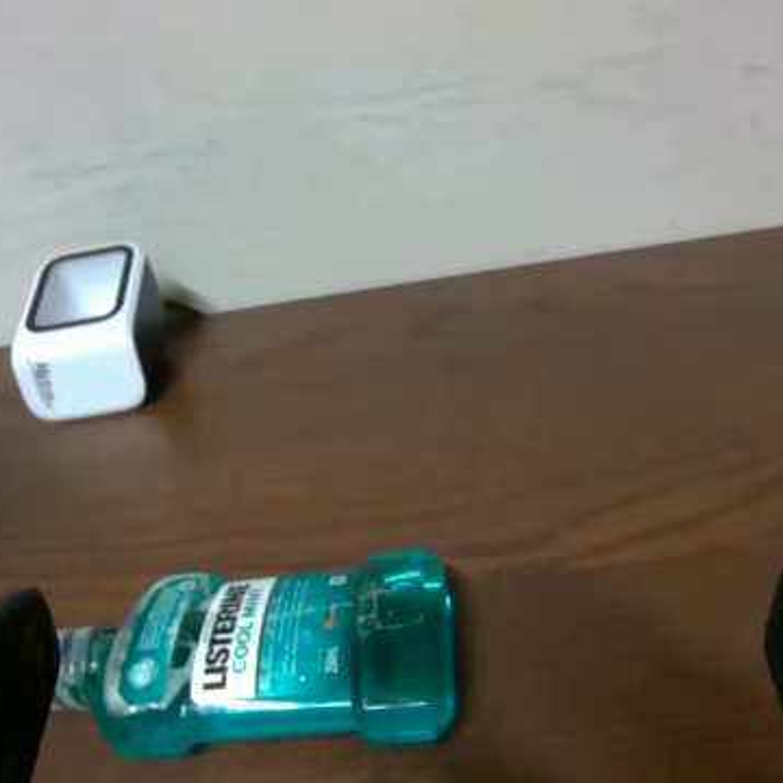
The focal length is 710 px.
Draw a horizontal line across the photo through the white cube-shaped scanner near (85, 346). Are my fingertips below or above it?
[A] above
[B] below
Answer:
B
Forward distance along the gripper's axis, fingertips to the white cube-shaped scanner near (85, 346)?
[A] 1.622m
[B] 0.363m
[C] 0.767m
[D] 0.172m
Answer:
B
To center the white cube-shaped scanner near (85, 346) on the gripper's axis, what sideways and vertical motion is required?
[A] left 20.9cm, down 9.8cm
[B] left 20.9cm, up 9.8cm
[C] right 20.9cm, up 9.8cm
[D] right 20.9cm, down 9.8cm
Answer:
A
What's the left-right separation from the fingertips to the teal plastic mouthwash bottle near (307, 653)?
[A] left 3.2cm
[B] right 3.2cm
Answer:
A
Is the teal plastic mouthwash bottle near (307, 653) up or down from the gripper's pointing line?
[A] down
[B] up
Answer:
A
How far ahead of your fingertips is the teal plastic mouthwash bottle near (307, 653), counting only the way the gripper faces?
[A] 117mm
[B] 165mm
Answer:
A
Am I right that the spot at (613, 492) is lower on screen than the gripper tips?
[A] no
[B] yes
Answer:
A
